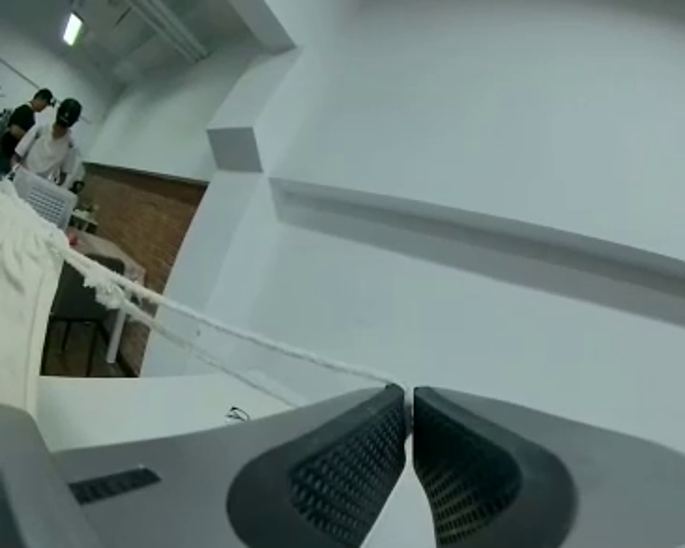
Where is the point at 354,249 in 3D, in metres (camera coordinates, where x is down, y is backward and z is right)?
(-0.098, -1.152, 0.048)

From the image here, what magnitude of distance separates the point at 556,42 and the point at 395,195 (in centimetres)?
102.4

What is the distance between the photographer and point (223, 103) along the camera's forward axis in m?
1.357

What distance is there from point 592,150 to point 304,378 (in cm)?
136.1

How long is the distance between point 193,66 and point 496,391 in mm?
3770

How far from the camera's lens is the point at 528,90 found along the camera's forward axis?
76.8cm

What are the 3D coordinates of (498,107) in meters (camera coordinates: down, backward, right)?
(-0.616, -0.817, 0.554)

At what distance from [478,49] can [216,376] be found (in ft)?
5.308

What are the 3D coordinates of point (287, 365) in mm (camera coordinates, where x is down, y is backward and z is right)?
(385, -1196, -238)

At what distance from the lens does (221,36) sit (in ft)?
8.043

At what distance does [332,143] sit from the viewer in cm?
114.9

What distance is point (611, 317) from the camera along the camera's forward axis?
0.637m

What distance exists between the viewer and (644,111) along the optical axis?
20.82 inches

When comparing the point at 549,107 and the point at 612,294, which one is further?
the point at 549,107

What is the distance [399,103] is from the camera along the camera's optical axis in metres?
1.033

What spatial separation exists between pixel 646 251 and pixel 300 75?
1.584 m

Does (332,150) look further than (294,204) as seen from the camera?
No

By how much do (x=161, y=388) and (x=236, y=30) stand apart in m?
3.258

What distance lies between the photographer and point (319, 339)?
1.145 metres

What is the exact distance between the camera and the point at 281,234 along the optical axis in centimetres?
137.0

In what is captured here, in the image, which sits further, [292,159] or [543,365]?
[292,159]
